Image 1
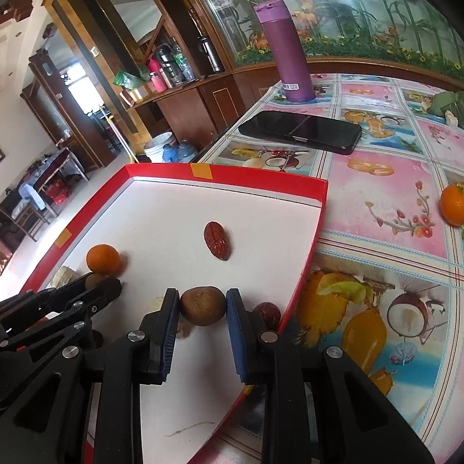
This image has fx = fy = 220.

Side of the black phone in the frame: right.
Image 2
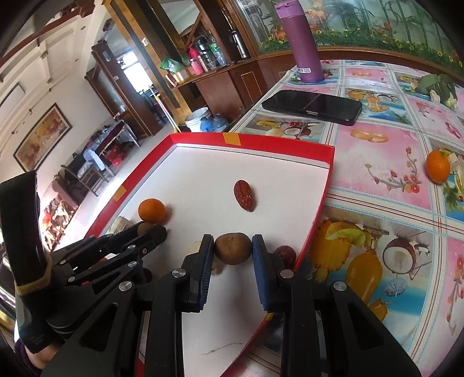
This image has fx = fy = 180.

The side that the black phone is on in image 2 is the right.
